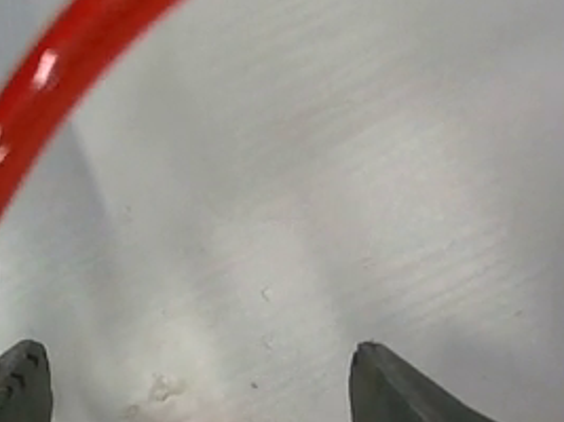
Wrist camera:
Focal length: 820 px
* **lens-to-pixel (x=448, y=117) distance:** 224 mm
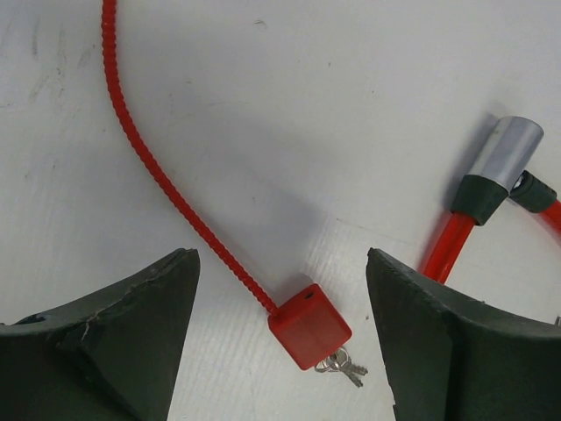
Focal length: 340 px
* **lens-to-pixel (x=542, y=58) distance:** 204 mm
